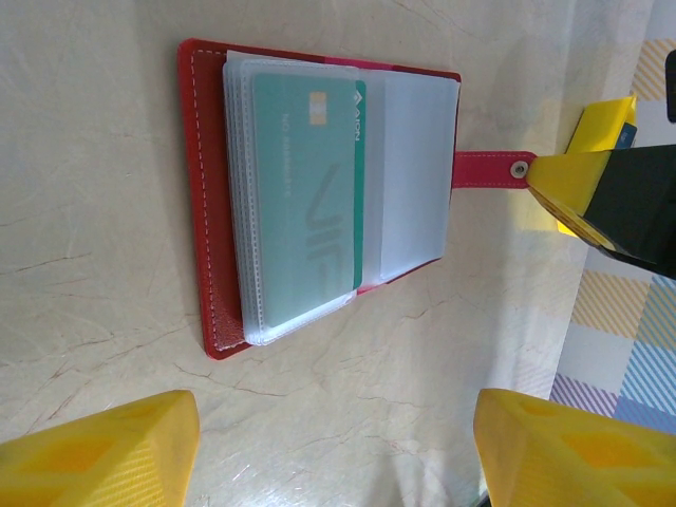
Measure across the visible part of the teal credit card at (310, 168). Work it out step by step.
Physical span ~ 8.4 cm
Opposite edges: (307, 77), (315, 307)
Span in the image = sqrt((315 - 307)**2 + (307 - 77)**2) = 230 px
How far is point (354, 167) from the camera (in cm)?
16.4
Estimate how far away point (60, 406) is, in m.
0.115
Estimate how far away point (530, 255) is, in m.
0.393
